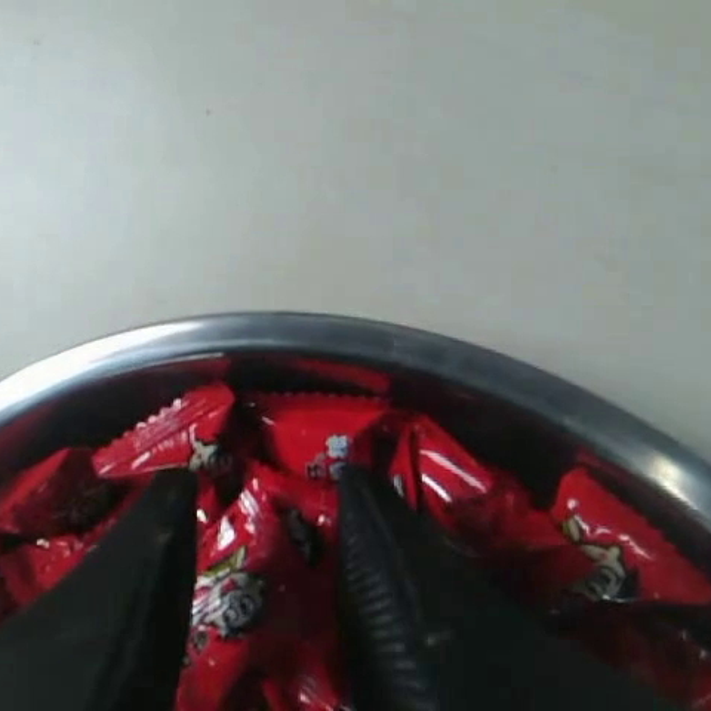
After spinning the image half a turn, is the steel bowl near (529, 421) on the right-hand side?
No
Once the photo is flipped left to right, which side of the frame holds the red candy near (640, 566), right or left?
Left
